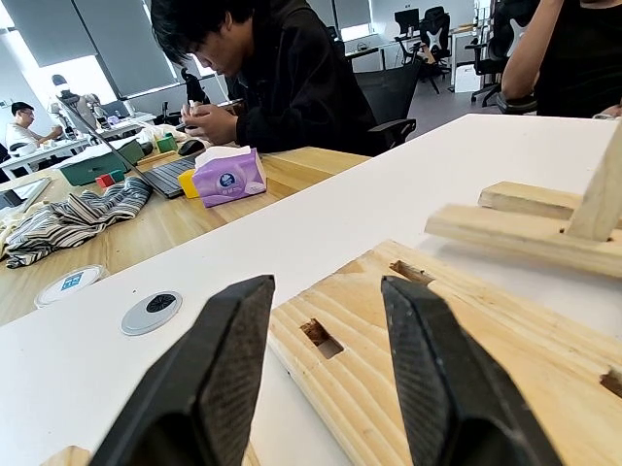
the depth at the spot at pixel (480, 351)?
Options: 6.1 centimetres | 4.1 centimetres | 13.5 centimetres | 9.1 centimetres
6.1 centimetres

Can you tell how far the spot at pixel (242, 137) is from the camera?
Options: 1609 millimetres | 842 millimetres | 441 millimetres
842 millimetres

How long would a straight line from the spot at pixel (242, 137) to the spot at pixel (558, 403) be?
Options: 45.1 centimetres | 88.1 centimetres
88.1 centimetres

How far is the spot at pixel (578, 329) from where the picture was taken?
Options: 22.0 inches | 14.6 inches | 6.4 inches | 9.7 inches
6.4 inches

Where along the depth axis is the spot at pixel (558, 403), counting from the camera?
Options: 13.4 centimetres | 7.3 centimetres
13.4 centimetres

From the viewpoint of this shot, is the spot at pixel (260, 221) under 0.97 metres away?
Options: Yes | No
Yes

